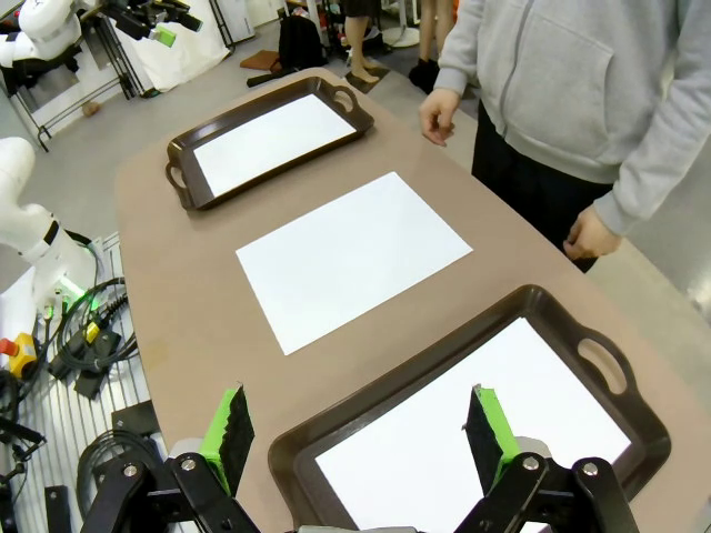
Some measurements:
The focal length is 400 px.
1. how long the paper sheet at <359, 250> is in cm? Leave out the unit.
29.1
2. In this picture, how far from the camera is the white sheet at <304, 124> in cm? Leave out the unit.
78.6
